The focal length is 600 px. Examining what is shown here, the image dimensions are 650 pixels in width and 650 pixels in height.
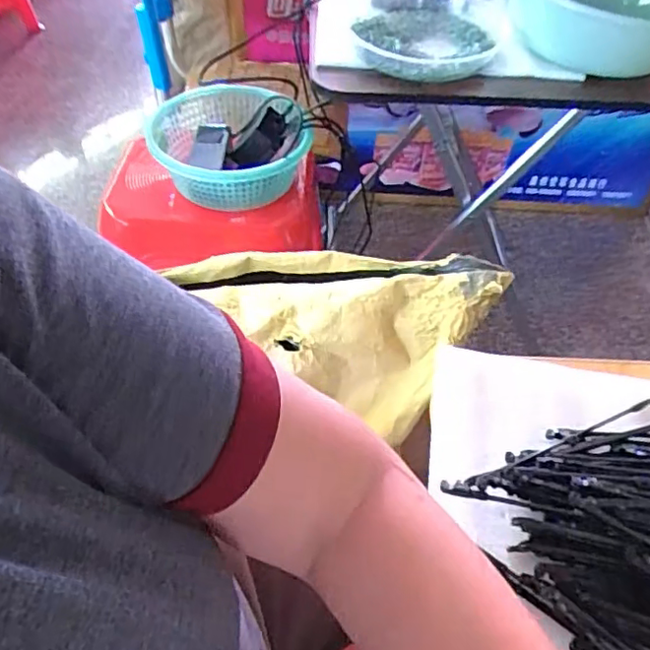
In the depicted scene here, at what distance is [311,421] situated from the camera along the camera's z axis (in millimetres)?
289

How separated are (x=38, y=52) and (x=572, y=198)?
6.526ft

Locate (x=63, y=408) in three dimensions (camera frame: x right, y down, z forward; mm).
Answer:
(-85, 27, 196)

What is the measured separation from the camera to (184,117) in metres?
1.013

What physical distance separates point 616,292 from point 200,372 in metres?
1.553

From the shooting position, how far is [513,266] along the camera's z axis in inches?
63.20

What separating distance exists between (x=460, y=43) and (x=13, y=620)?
3.018 ft

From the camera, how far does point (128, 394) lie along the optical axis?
21.1cm

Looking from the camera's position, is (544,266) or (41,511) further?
(544,266)

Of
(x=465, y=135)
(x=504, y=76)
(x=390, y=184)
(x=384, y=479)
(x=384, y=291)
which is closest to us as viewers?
(x=384, y=479)

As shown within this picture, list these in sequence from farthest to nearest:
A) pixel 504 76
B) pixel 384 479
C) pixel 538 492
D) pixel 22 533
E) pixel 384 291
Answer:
1. pixel 504 76
2. pixel 384 291
3. pixel 538 492
4. pixel 384 479
5. pixel 22 533

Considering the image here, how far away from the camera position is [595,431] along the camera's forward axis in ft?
1.414

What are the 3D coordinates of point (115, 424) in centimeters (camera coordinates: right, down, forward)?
(-7.3, 3.5, 21.0)

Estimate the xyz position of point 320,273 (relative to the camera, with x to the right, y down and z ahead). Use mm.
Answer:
(-5, -63, 734)

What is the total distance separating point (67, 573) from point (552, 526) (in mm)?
286

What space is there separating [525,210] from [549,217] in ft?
0.248

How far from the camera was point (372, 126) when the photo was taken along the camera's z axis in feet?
5.051

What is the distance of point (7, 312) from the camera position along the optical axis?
7.25 inches

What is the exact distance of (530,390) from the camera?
44.7 centimetres

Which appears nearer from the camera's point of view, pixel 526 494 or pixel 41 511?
pixel 41 511

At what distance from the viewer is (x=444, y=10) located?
92.2cm

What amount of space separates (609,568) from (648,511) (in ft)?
0.143

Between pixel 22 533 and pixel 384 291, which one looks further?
pixel 384 291
